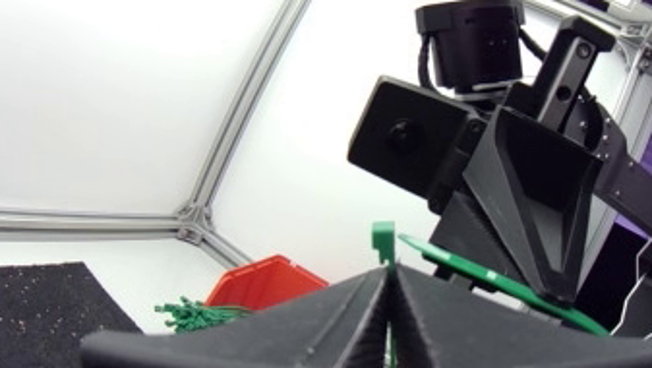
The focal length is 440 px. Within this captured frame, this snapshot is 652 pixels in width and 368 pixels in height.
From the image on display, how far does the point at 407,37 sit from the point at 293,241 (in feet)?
1.554

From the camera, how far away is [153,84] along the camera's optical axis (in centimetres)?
75.4

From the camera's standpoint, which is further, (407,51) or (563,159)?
(407,51)

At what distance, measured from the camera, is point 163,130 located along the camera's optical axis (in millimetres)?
832

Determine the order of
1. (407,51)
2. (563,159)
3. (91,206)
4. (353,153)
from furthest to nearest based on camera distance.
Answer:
(407,51) → (91,206) → (353,153) → (563,159)

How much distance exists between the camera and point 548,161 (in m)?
0.147

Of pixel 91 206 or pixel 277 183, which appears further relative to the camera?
pixel 277 183

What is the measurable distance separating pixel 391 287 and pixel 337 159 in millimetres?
777

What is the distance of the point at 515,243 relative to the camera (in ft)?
0.368

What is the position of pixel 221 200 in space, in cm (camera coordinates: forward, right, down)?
(98.8, -24.0, 3.9)

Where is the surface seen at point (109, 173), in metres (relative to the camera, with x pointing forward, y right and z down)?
(0.760, -0.412, -0.014)

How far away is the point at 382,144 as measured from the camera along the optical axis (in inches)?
7.82

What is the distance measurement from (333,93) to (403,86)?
70.6 centimetres

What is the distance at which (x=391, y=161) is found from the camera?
0.200 m

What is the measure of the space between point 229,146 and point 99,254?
1.260 feet

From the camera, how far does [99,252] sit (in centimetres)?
70.0

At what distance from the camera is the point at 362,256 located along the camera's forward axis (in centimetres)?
83.8

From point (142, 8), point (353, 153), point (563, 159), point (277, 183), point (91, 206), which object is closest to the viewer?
point (563, 159)

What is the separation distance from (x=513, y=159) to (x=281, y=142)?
80.1cm

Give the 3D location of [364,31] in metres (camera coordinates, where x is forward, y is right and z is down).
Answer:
(0.865, 0.075, -0.313)

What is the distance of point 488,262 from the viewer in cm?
12.8

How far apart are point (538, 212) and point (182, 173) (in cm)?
88.4
